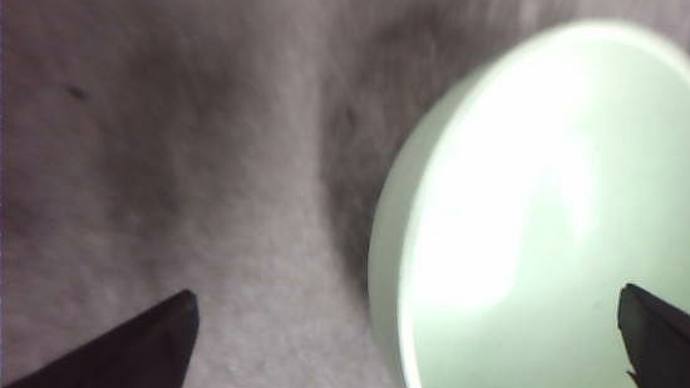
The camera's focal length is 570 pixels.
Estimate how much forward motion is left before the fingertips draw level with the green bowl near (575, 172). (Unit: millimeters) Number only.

92

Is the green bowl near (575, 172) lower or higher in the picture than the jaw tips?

higher

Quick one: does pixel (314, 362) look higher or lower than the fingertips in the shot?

lower

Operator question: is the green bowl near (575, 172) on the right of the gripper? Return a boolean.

true

